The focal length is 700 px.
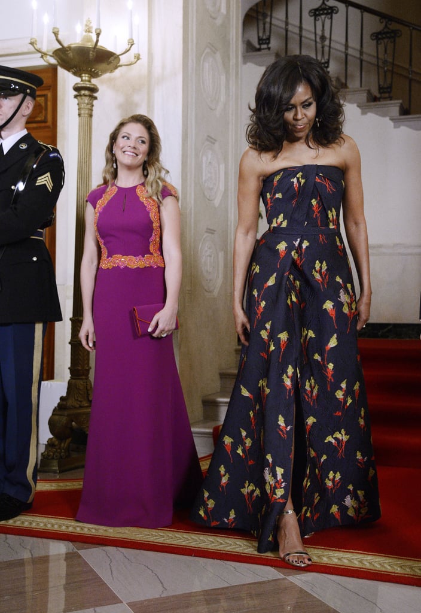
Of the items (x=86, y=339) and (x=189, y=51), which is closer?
(x=86, y=339)

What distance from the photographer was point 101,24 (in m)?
4.21

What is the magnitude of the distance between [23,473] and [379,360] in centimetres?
271

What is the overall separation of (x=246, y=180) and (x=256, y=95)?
0.31 m

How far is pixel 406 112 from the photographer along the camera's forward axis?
777cm

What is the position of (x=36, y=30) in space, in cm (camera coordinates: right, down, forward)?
(-92, -146, 372)

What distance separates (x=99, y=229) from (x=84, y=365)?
4.07ft

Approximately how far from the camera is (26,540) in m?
2.67

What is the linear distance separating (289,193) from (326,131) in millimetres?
269

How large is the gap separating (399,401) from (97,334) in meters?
2.07

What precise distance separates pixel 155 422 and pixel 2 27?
358 cm

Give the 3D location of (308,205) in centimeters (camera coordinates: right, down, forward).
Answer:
(36, -37, 258)

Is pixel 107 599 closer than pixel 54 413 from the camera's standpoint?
Yes

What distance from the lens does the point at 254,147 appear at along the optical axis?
263 centimetres

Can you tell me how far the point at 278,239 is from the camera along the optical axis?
2.62 m

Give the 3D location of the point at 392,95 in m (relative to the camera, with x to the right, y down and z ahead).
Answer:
(2.12, -2.46, 8.16)

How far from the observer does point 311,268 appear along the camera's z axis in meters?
2.59

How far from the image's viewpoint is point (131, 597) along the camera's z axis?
2113mm

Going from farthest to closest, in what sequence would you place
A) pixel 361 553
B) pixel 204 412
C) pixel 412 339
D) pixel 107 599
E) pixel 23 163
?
pixel 412 339, pixel 204 412, pixel 23 163, pixel 361 553, pixel 107 599

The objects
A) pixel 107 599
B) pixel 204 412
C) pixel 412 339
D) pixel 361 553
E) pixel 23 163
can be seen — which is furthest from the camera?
pixel 412 339

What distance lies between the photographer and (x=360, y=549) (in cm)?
252

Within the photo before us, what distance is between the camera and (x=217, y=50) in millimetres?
4562

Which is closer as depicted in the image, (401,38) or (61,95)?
(61,95)
